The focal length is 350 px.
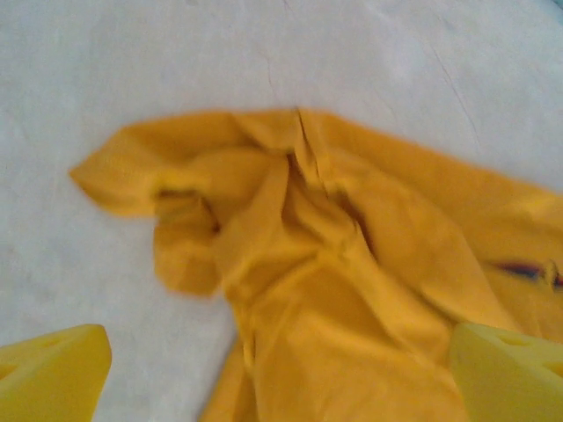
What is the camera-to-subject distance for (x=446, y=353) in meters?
0.222

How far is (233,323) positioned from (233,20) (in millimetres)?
205

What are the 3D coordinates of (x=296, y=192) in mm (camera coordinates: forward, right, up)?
(213, 12, 12)

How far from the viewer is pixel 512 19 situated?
0.261 meters

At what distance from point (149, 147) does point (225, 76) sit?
0.071 meters

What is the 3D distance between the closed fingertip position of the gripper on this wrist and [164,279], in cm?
12.5

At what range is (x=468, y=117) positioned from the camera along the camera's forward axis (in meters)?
0.256

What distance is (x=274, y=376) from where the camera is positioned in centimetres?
22.8

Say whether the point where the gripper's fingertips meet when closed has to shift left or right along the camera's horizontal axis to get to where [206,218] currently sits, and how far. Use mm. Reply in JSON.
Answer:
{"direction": "left", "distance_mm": 44}

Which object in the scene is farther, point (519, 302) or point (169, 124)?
point (519, 302)

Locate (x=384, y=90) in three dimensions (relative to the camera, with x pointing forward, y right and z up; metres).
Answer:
(0.246, 0.078, 0.088)

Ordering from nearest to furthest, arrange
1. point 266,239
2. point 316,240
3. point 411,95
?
point 266,239, point 316,240, point 411,95

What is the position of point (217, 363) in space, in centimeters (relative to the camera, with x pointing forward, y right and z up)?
(23.3, -4.0, -10.3)

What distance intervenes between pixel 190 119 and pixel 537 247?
0.882 ft

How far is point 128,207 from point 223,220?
5.6 cm

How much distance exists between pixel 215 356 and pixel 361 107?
0.200m

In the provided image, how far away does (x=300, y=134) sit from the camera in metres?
0.211

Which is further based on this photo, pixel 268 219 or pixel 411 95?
pixel 411 95

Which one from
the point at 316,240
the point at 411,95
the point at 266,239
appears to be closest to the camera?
the point at 266,239

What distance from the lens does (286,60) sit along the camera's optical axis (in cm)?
23.7

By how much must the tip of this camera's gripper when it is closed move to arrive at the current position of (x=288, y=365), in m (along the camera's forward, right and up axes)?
(0.139, 0.008, -0.068)

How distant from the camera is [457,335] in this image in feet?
0.295

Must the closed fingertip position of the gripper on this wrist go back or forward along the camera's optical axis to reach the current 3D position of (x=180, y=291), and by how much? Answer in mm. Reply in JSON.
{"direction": "forward", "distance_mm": 106}

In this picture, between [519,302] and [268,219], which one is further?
[519,302]

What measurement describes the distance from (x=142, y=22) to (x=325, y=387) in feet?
0.902

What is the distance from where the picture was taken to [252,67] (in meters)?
0.234

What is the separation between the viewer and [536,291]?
259 millimetres
